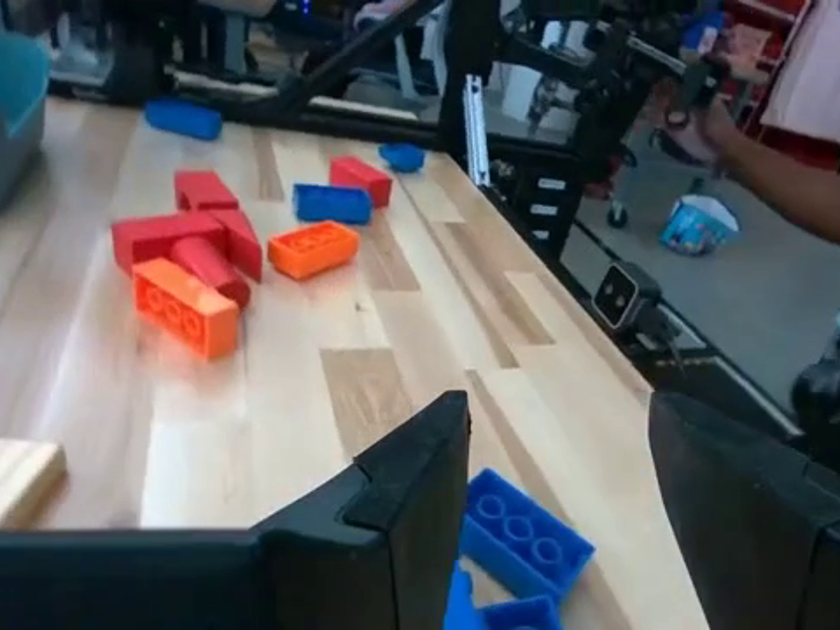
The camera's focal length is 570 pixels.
At its longest, the orange block near column 179, row 305 measures roughly 7.1 centimeters.
The blue block near column 525, row 548 appears at a camera distance of 25.1 centimeters.
Relative to the camera, the orange block near column 179, row 305 sits at a depth of 31.9 centimeters.
